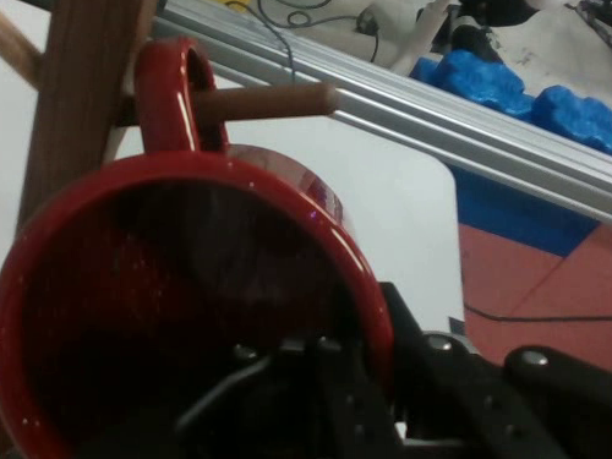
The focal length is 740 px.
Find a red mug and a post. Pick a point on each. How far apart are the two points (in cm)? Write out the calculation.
Red mug: pixel (165, 300), depth ≈ 20.9 cm
Post: pixel (86, 78), depth ≈ 19.5 cm
Difference across the image ≈ 6.4 cm
Depth difference = 20.9 − 19.5 = 1.4 cm
Distance = √(difference across the image² + depth difference²) = √(6.4² + 1.4²) = 6.6 cm
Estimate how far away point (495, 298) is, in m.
1.173
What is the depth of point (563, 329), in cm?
121.5
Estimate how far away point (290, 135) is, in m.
0.693
